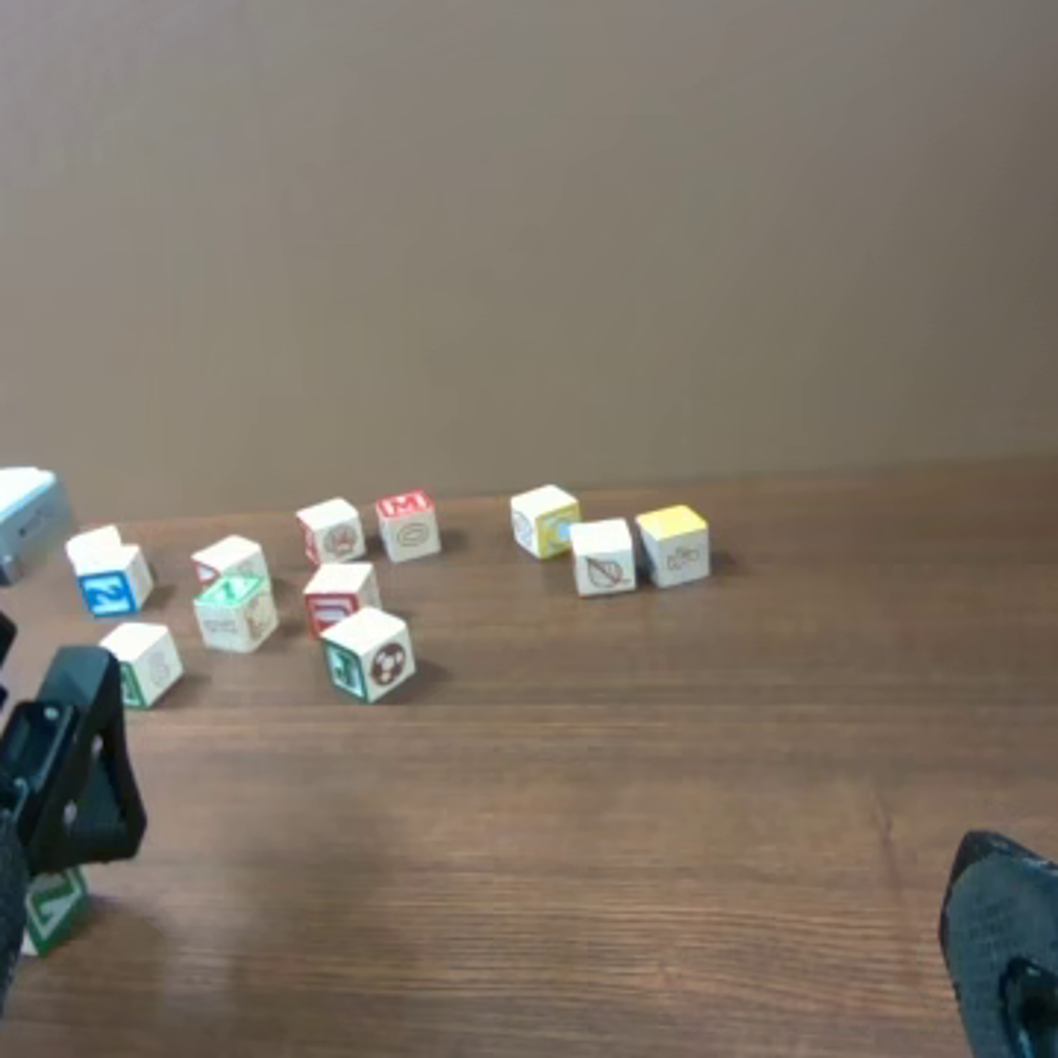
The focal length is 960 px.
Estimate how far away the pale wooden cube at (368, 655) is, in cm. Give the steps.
Physical span ~ 4.1 cm
Edges: (333, 676), (407, 634)
Span in the image = sqrt((407 - 333)**2 + (676 - 634)**2) = 85 px
Distance from the camera = focal length * physical span / span in the image = 960 * 4.1 / 85 = 46.3 cm
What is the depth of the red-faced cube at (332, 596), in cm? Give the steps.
Physical span ~ 3.7 cm
Edges: (307, 603), (376, 585)
Span in the image = sqrt((376 - 307)**2 + (603 - 585)**2) = 71 px
Distance from the camera = focal length * physical span / span in the image = 960 * 3.7 / 71 = 50.0 cm
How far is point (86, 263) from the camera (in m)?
0.612
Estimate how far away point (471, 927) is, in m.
0.321
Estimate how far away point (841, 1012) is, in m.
0.275
